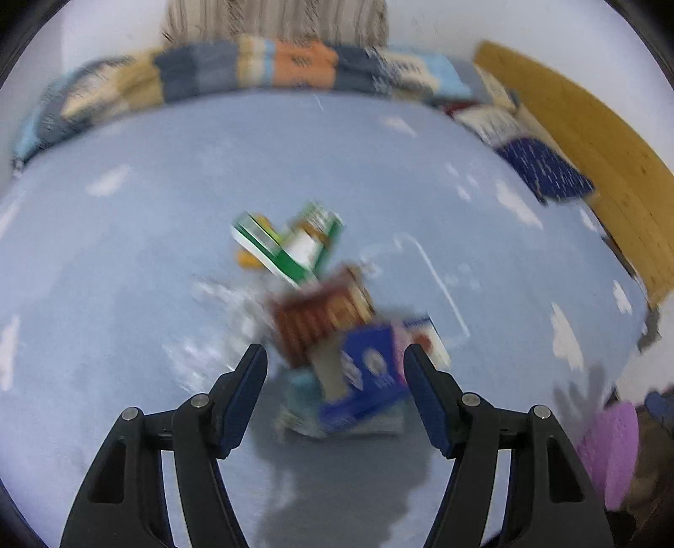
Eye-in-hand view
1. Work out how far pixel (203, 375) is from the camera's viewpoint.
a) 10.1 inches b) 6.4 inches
b
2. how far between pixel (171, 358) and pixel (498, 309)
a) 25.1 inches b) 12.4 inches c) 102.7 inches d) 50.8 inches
b
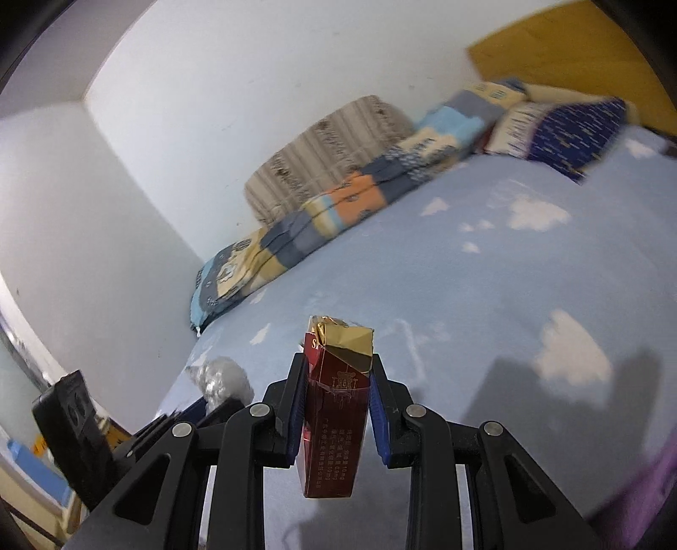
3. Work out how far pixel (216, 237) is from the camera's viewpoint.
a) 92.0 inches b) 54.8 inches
b
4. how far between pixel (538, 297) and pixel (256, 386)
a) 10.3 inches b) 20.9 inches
b
